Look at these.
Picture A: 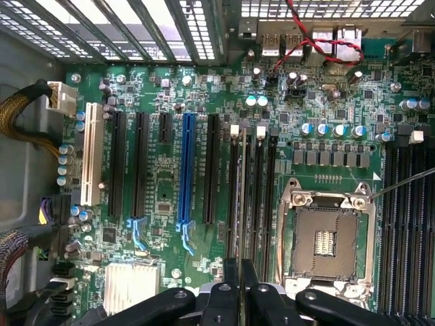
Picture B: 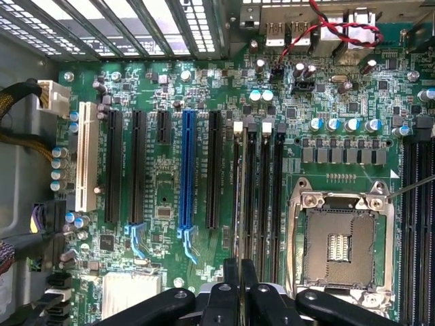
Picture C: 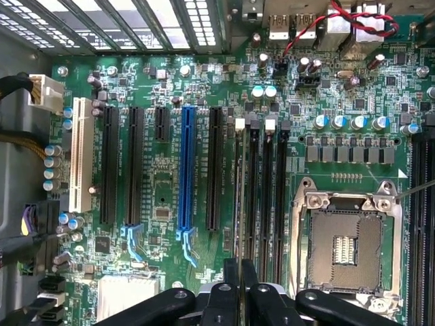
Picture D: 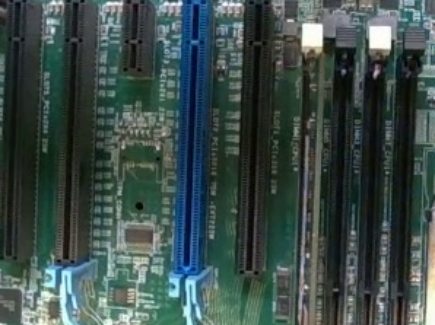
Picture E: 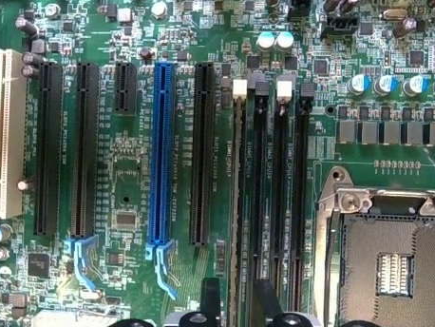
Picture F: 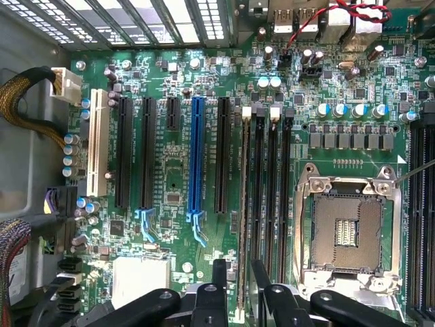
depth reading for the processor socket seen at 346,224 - 20 centimetres
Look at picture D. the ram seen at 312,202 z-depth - 19 centimetres
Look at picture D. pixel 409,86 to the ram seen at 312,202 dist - 5 centimetres
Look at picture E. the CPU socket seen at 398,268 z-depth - 19 centimetres
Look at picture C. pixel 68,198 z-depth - 21 centimetres
